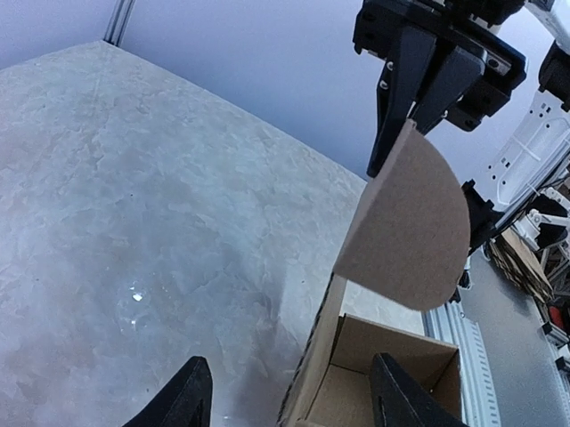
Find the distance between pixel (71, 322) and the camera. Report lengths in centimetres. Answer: 18
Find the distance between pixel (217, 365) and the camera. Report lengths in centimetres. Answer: 21
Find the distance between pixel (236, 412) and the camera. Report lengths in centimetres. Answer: 19
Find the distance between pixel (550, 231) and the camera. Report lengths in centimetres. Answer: 106
